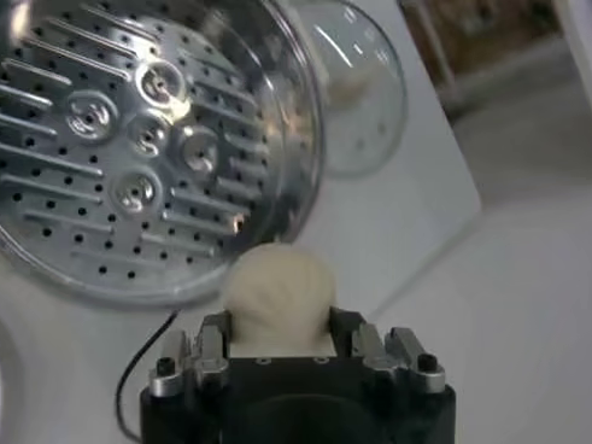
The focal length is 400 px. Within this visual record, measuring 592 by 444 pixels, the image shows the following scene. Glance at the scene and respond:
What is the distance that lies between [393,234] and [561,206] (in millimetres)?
289

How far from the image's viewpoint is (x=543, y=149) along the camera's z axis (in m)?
0.968

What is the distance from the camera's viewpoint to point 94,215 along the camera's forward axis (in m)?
0.331

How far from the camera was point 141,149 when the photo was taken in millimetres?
351

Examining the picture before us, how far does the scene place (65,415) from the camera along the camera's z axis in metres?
0.426

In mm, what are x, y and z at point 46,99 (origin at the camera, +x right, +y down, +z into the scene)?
(-207, -102, 314)

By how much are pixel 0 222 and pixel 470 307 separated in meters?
0.568

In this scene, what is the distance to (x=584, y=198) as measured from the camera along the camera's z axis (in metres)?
0.701

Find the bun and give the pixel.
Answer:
(277, 288)

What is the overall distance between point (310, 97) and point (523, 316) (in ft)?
1.268

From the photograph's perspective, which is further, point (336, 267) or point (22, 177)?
point (336, 267)

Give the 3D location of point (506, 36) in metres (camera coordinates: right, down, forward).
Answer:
(0.885, -0.779, 1.750)

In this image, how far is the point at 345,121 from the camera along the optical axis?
0.644m

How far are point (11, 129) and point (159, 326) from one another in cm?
28.2

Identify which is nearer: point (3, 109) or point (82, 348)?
point (3, 109)

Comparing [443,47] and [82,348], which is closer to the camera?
[82,348]

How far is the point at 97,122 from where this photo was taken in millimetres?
333

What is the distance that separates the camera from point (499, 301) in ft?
1.838
